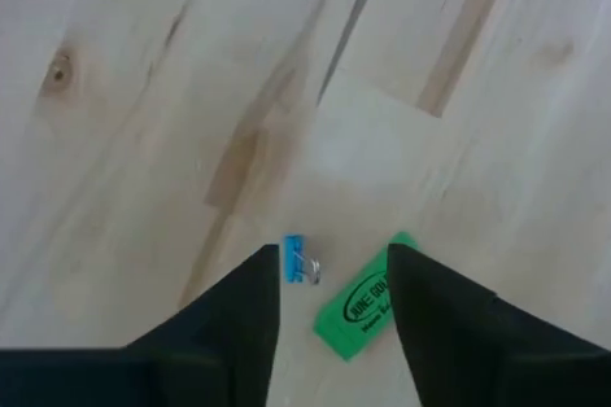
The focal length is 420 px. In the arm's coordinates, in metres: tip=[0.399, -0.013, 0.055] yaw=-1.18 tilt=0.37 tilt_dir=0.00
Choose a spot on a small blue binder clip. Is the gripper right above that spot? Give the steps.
Small blue binder clip: at (300, 265)
Going straight down, the gripper lands at: (309, 240)
Offset right in the image: about -0.004 m
Offset up in the image: about -0.009 m
Image right, in the arm's axes = (cos(yaw), sin(yaw)) = (cos(-1.18), sin(-1.18)) = (0.381, -0.925)
Image up, in the arm's axes = (-sin(yaw), cos(yaw)) = (0.925, 0.381)
Move = offset right * image right + offset up * image up = -0.004 * (0.381, -0.925) + (-0.009) * (0.925, 0.381) = (-0.010, 0.000) m
Target = tip + move = (0.399, -0.013) + (-0.010, 0.000) = (0.389, -0.013) m
Length of the move = sqrt((-0.010)^2 + 0.000^2) = 0.010 m
Lined up (within 0.02 m)? 0.010 < 0.02, so yes
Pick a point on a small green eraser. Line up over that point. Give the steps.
Small green eraser: at (352, 319)
Going straight down, the gripper lands at: (309, 240)
Offset right in the image: about 0.016 m
Offset up in the image: about -0.029 m
Image right, in the arm's axes = (cos(yaw), sin(yaw)) = (cos(-1.18), sin(-1.18)) = (0.381, -0.925)
Image up, in the arm's axes = (-sin(yaw), cos(yaw)) = (0.925, 0.381)
Move = offset right * image right + offset up * image up = 0.016 * (0.381, -0.925) + (-0.029) * (0.925, 0.381) = (-0.021, -0.026) m
Target = tip + move = (0.399, -0.013) + (-0.021, -0.026) = (0.378, -0.039) m
Length of the move = sqrt((-0.021)^2 + (-0.026)^2) = 0.033 m
Lined up before the move (within 0.02 m)? 0.033 >= 0.02, so no
